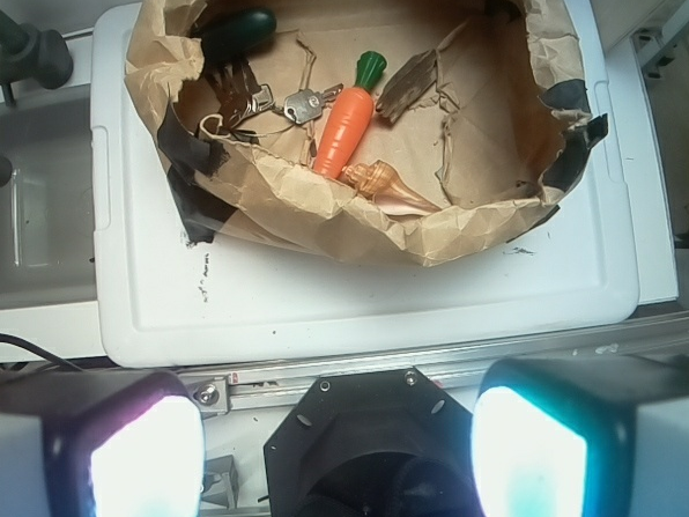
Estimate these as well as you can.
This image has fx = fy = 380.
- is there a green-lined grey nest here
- no
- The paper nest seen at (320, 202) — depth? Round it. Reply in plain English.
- About 18cm.
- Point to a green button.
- No green button in view, so I can't say.
